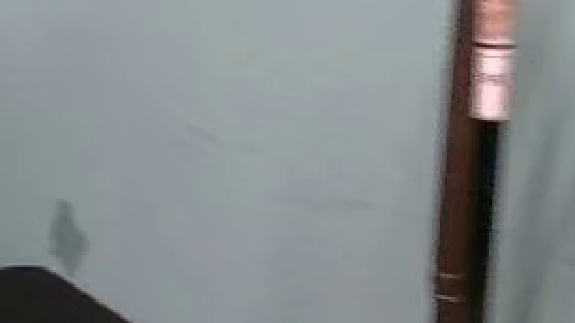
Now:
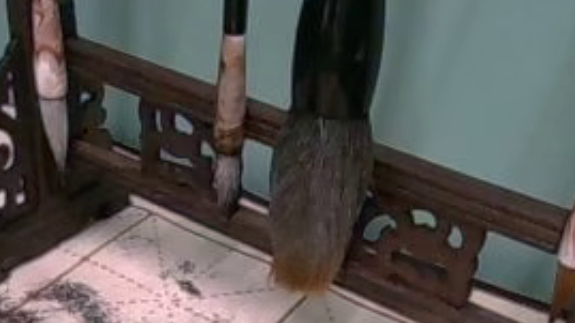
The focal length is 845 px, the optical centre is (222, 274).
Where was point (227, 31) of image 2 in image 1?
out of view
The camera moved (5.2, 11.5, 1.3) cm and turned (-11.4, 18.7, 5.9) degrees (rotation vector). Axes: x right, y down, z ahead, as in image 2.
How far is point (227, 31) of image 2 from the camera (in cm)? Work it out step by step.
Match in image 1: out of view, so can't triangulate
Depth ≈ 26.7 cm
